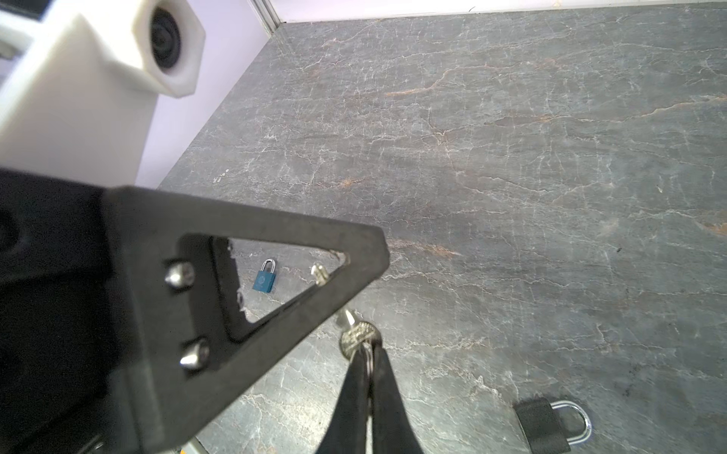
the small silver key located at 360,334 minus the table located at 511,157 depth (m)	-0.220
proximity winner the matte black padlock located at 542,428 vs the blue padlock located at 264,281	matte black padlock
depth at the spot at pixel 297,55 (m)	0.575
